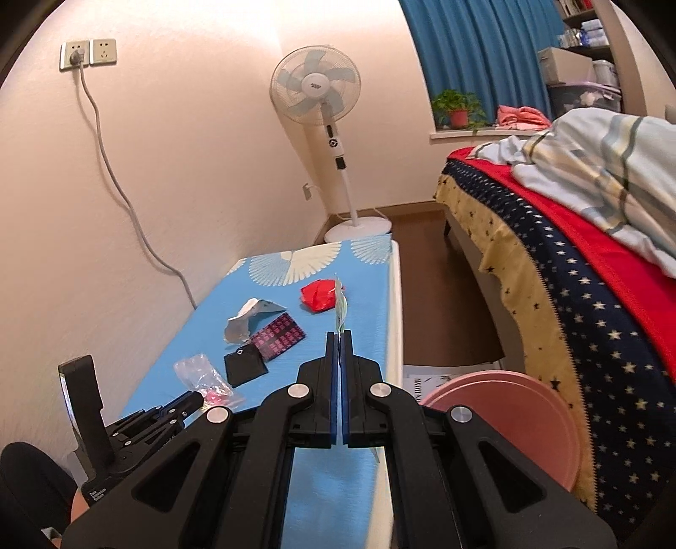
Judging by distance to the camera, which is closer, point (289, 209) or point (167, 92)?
point (167, 92)

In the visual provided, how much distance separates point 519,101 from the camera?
140.5 centimetres

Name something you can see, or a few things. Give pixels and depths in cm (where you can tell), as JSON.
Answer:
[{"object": "pink bin", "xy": [503, 418], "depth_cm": 30.1}, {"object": "bed", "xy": [571, 262]}]

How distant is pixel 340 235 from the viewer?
147.7cm

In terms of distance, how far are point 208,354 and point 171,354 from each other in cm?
10.6

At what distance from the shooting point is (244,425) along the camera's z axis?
0.067 m

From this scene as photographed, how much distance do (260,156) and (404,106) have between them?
919 millimetres

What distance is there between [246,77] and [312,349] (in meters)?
1.104

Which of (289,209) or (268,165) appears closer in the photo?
(268,165)

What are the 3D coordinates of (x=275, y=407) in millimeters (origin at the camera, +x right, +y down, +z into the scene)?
(-18, 38, 68)

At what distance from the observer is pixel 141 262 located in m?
0.427

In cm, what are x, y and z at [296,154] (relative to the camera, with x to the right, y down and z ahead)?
(-22.0, -66.5, 128.3)

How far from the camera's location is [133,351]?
380 millimetres

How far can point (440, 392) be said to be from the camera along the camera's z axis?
0.306m

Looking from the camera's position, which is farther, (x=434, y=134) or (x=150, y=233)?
(x=434, y=134)

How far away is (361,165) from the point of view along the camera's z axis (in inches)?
58.32

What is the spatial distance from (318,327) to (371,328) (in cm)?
9.5

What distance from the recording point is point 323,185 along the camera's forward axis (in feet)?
5.238
